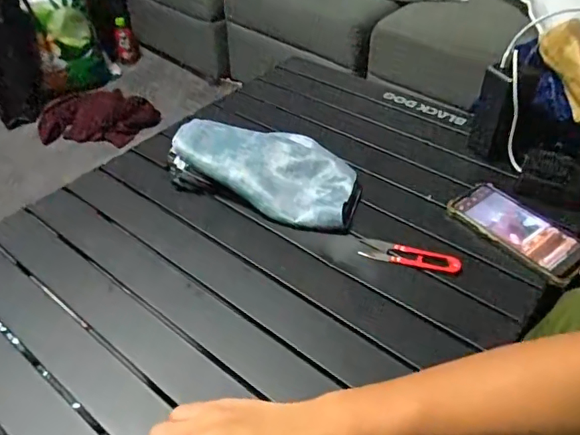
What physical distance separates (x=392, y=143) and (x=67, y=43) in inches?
52.00

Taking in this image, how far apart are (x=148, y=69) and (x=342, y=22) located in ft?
2.57

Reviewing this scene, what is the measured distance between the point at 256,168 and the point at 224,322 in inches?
8.70

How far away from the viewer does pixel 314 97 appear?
86.5 centimetres

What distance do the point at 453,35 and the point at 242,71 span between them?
0.77 meters

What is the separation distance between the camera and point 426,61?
1213 mm

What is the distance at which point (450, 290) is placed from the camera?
0.57 m

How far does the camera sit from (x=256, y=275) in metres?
0.59

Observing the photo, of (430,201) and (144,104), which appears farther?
(144,104)

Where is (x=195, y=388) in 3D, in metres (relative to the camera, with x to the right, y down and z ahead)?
(-0.092, 0.166, 0.486)

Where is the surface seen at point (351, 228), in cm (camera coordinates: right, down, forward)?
(7.7, 1.4, 63.2)

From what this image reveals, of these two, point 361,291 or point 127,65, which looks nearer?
point 361,291

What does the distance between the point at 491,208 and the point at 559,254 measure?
0.10m

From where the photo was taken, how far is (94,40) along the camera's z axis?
1.70 metres

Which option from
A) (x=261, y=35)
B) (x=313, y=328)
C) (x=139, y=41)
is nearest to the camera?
(x=313, y=328)

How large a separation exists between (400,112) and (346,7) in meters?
0.70

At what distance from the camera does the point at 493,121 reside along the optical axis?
0.69 meters

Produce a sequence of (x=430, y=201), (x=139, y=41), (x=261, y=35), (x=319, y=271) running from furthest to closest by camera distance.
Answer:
(x=139, y=41)
(x=261, y=35)
(x=430, y=201)
(x=319, y=271)

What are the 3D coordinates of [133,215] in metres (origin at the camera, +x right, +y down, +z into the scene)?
(-0.209, -0.003, 0.668)

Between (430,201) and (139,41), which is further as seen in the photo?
(139,41)

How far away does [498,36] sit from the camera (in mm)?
1201

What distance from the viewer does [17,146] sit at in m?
1.53

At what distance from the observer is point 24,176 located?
137.9cm
